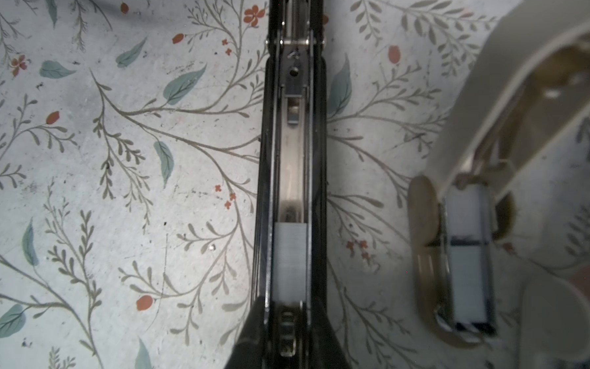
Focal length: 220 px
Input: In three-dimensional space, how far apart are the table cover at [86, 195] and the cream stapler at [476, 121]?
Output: 195 millimetres
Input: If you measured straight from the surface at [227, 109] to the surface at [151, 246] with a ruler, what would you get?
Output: 85 millimetres
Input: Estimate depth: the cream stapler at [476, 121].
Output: 60 millimetres
